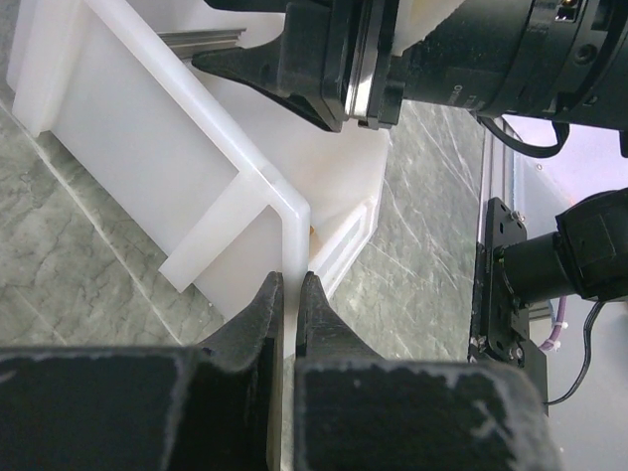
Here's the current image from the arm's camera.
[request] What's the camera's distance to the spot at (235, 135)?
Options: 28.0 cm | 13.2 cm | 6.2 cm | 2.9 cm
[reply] 13.2 cm
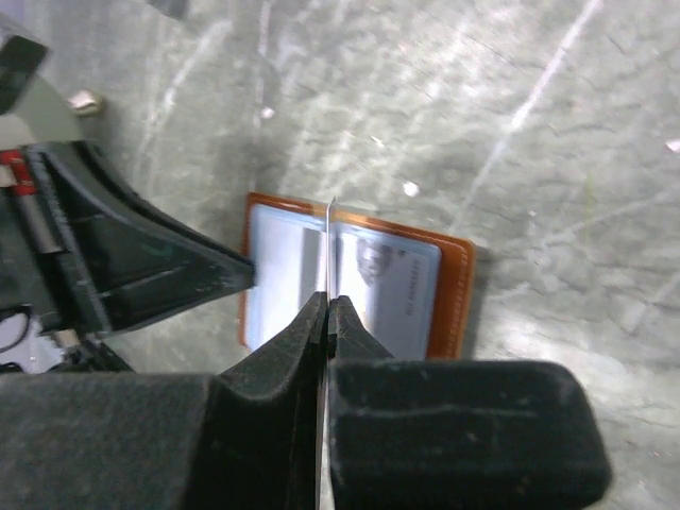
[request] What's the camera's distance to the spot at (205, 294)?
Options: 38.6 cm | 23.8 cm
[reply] 23.8 cm
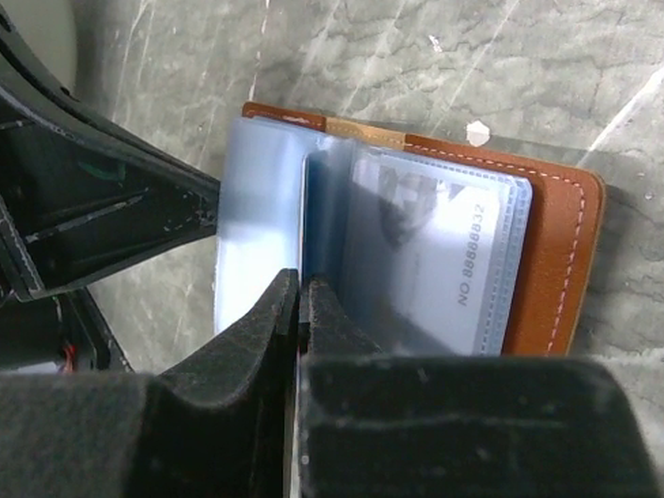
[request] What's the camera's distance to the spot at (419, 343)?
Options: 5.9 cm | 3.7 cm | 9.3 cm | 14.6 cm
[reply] 14.6 cm
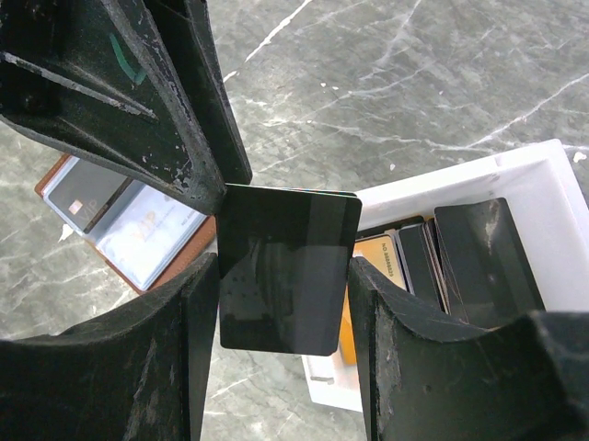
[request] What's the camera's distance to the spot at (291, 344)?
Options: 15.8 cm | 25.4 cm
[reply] 15.8 cm
